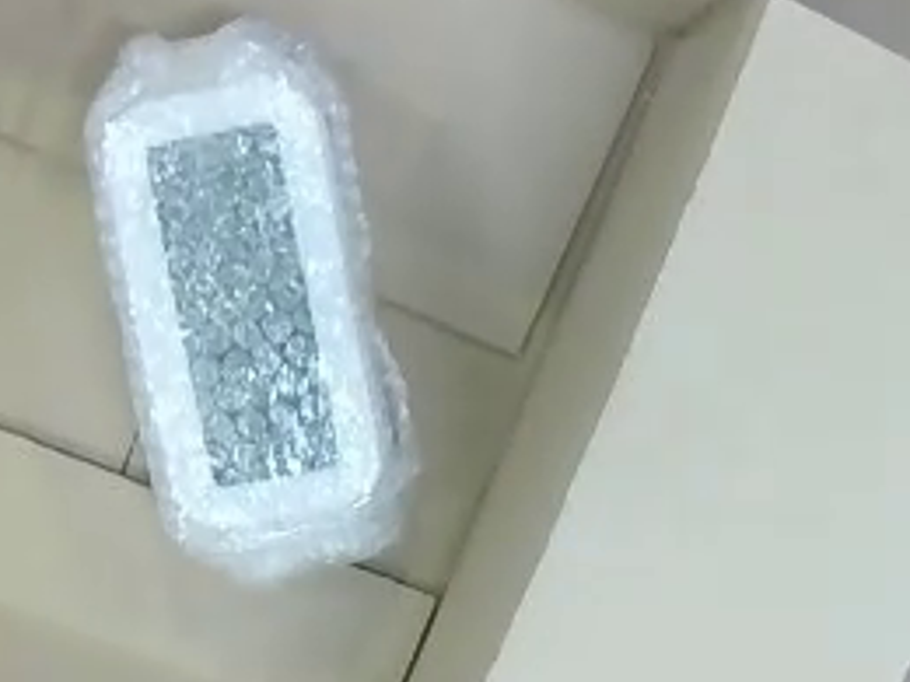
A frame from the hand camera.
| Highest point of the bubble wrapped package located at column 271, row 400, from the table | 58 millimetres |
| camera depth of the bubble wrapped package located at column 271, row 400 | 388 millimetres |
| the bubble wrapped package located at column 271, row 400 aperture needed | 76 millimetres |
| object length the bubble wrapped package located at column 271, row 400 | 170 millimetres |
